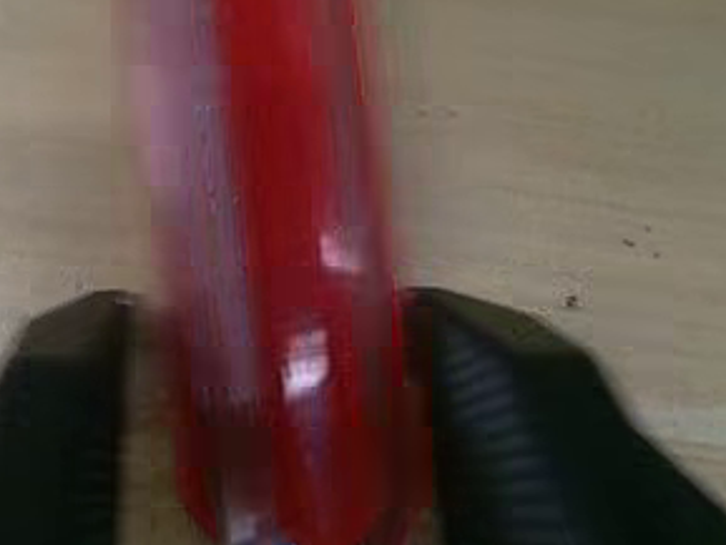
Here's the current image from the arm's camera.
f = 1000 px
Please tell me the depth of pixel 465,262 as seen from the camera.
Approximately 11.1 cm
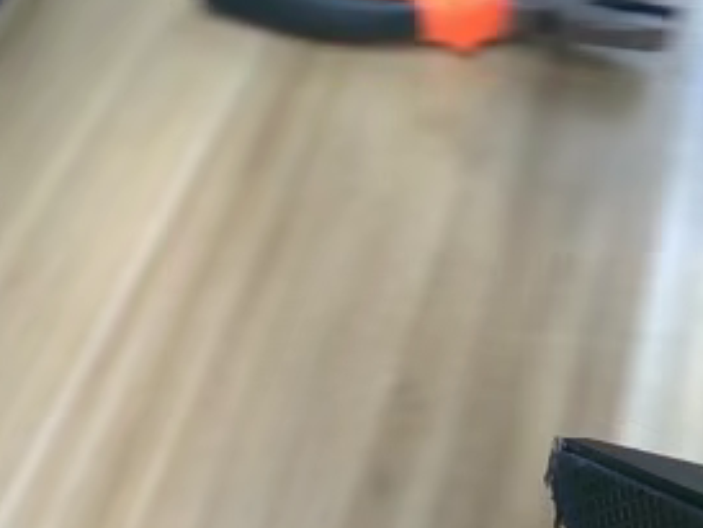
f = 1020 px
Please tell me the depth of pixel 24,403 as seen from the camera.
Approximately 25.6 cm
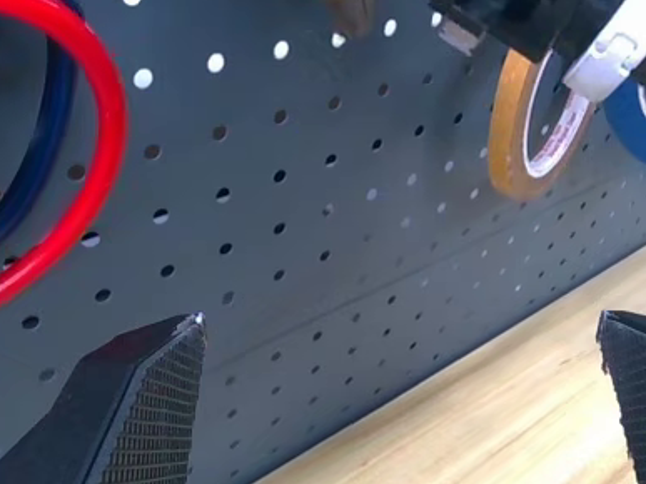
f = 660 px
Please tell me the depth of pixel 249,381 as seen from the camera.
Approximately 30.0 cm
